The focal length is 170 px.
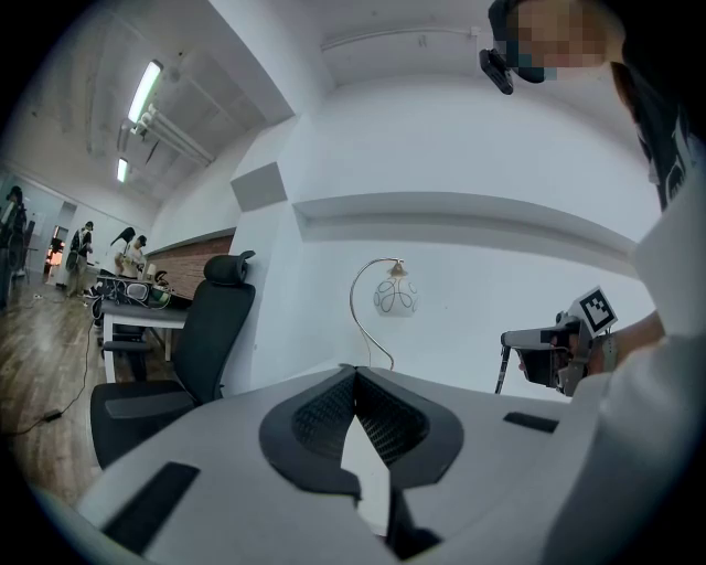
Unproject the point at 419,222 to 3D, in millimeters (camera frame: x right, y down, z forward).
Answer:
(320, -295, 752)

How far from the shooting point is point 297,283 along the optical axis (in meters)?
0.900

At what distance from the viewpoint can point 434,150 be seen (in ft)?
2.089

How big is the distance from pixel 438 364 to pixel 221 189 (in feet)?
7.390

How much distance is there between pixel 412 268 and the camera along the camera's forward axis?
72.4 centimetres

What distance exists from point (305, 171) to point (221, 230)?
0.841 metres

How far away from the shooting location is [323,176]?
0.798 metres

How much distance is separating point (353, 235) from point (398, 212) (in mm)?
259

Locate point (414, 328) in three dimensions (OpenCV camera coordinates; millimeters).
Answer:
(257, 194, 674)

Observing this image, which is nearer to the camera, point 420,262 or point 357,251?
point 420,262

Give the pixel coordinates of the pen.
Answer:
(502,372)

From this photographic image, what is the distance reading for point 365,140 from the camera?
77.7 centimetres

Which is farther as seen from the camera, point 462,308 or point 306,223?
point 306,223

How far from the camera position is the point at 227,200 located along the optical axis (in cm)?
117.6

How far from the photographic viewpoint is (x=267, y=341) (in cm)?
72.8

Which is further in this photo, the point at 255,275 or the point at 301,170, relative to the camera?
the point at 301,170

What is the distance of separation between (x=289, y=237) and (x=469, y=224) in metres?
0.906

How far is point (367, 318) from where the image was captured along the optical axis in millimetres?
743
